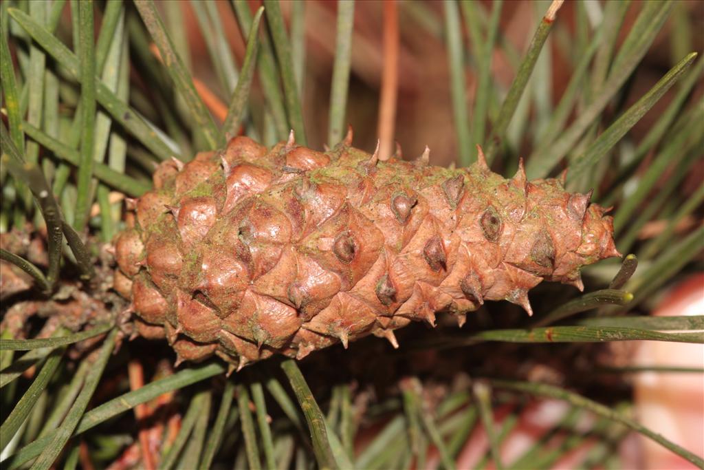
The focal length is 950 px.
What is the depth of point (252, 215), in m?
0.107
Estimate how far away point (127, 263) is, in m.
0.115
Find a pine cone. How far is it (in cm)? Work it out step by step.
Position in the image: (336, 247)
Edge pixels: (118, 261), (611, 226)
Size in pixels = sqrt((611 - 118)^2 + (261 - 226)^2) = 494 px
Physical size: about 5.7 cm
Distance = focal length * physical size / size in pixels = 950 * 5.7 / 494 = 11.0 cm
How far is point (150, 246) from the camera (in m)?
0.111
